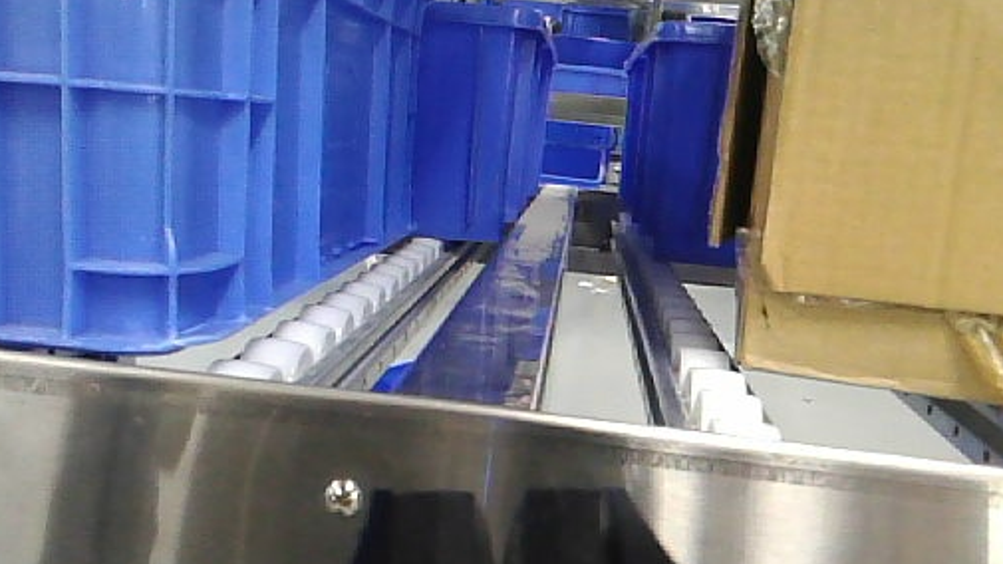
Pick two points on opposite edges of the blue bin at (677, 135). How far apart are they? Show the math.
Actual size ≈ 17.6 cm
Endpoints: (677, 22), (677, 261)
Size in the image = 261 - 22 = 239 px
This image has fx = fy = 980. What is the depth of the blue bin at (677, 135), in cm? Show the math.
Distance from the camera = focal length * actual size / size in the image = 980 * 17.6 / 239 = 72.2 cm
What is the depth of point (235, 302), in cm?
35.2
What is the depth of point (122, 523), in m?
0.23
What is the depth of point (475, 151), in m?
0.71
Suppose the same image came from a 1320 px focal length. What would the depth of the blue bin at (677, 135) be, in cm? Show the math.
Distance from the camera = focal length * actual size / size in the image = 1320 * 17.6 / 239 = 97.2 cm
